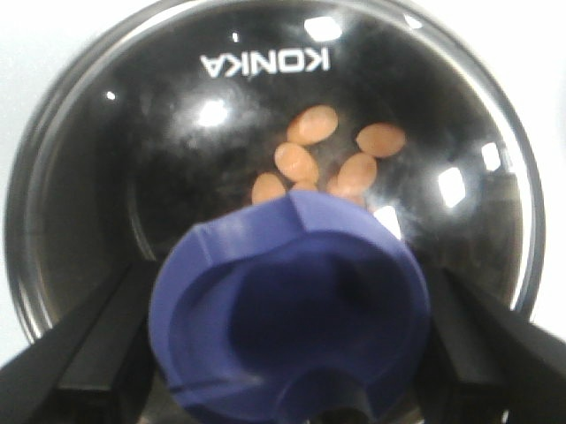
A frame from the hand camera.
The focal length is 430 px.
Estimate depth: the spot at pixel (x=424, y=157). about 20.3 cm
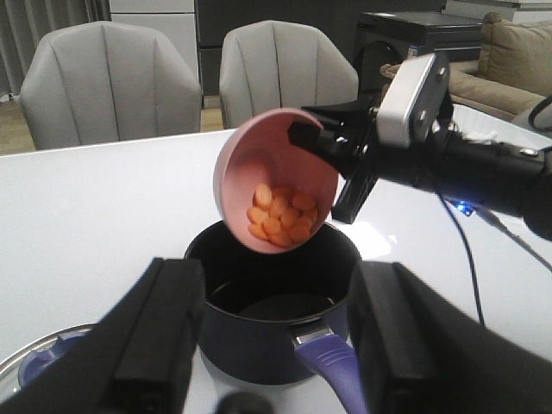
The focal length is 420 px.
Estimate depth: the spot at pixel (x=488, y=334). about 7.8 cm
